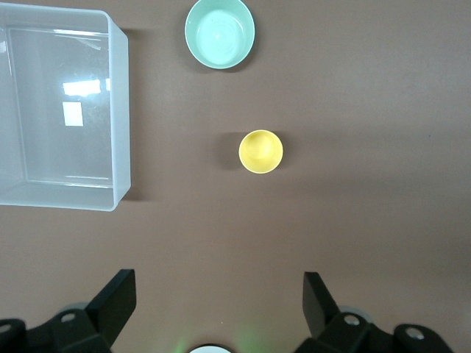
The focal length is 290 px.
* **the cup_width (cm):** 8
* **3D dist the bowl near (x=219, y=34) to the cup near (x=260, y=150) (cm):** 23
* **the bowl z-depth (cm):** 53
* **the cup range from camera (cm):** 57
